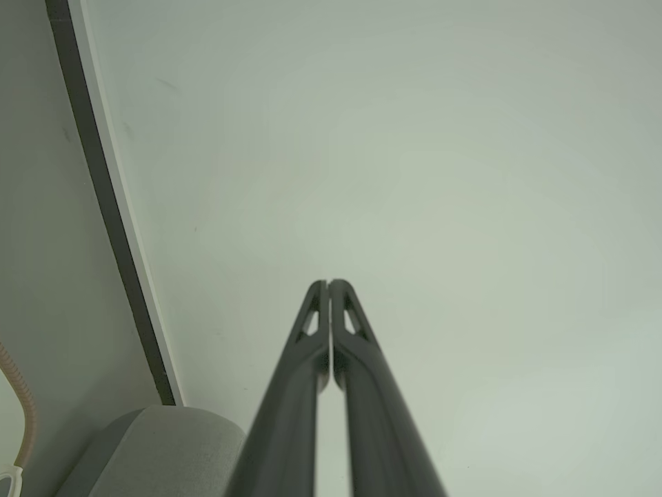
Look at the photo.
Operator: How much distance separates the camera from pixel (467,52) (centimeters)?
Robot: It's 57.3 centimeters away.
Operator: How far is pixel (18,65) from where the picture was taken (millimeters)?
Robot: The depth is 501 millimeters.
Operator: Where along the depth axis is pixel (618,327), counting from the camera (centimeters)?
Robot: Estimated at 79.6 centimeters.
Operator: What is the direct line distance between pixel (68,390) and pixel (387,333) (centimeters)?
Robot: About 67.8 centimeters apart.
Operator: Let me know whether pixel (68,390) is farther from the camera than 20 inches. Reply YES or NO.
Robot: YES
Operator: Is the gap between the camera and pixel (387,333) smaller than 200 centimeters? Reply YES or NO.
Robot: YES
